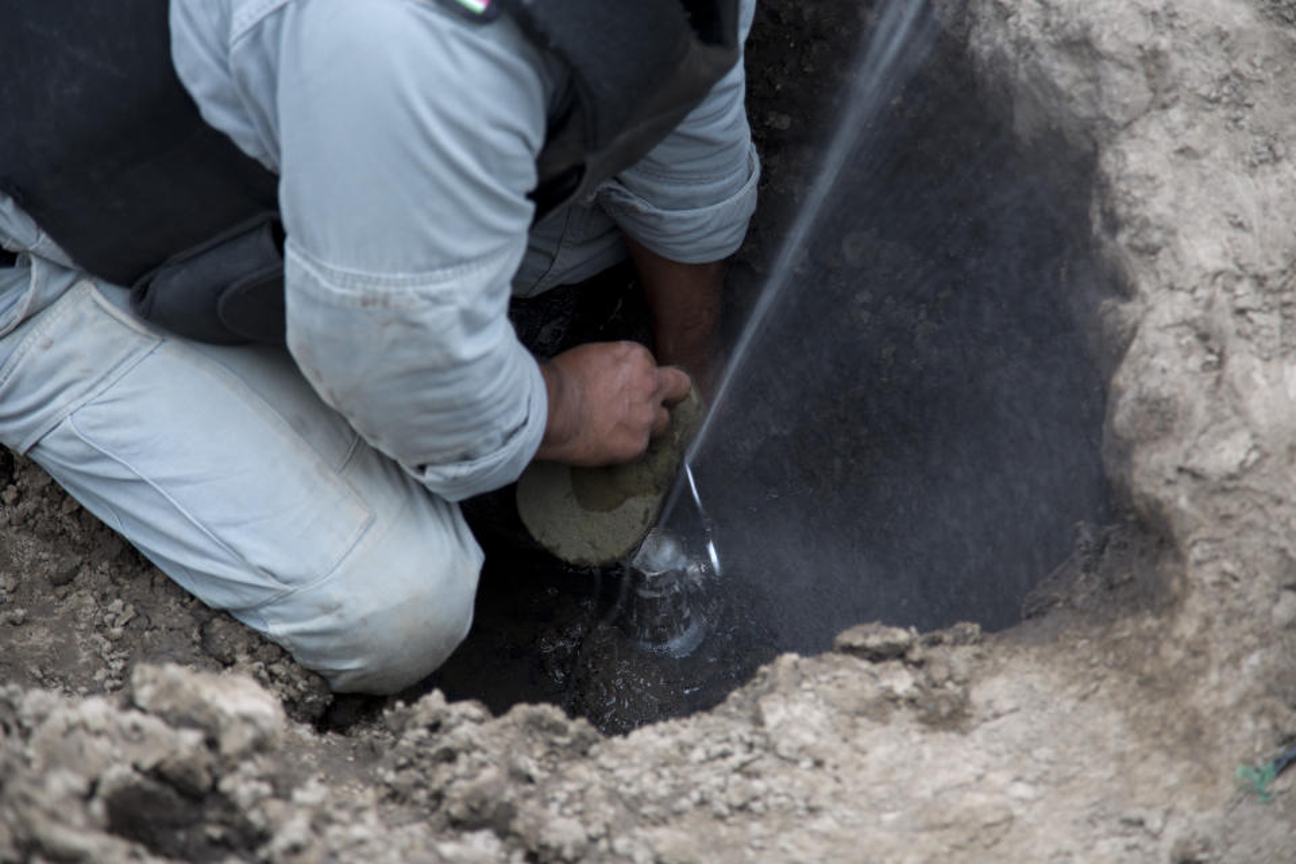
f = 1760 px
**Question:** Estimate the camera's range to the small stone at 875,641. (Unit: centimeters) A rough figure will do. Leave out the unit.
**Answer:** 115

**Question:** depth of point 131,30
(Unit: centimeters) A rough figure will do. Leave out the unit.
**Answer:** 108

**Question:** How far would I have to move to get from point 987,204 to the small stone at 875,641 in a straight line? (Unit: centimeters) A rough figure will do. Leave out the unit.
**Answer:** 39

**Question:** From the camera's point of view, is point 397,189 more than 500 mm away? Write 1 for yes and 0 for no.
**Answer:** 1

